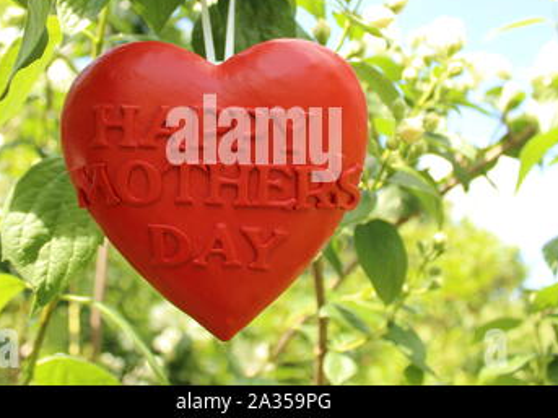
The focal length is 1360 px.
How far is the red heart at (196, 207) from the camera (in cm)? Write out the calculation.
Opposite edges: (61, 146), (367, 146)
Physical size: about 8.7 cm
Size in the image = 367 - 61 = 306 px
Distance = focal length * physical size / size in the image = 1360 * 8.7 / 306 = 38.7 cm
